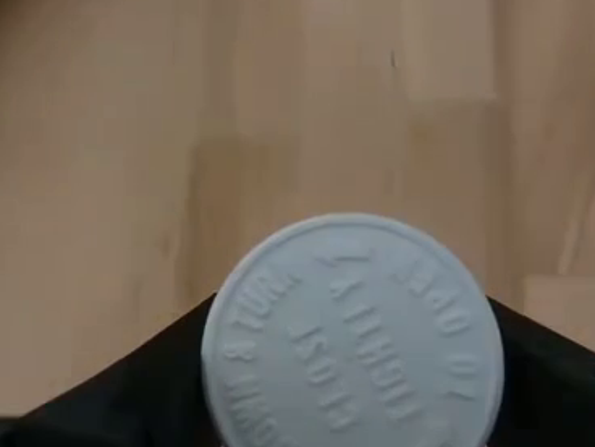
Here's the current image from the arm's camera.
The white cap within 0.08 m of the fingers' ends? Reply YES or NO.
YES

